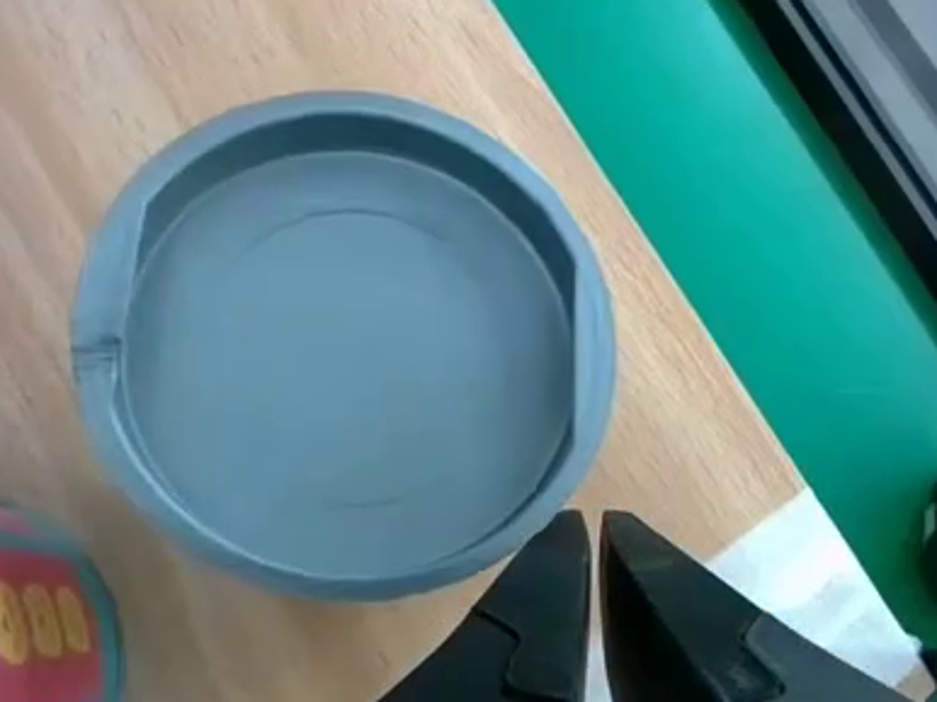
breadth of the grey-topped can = 2.7 inches
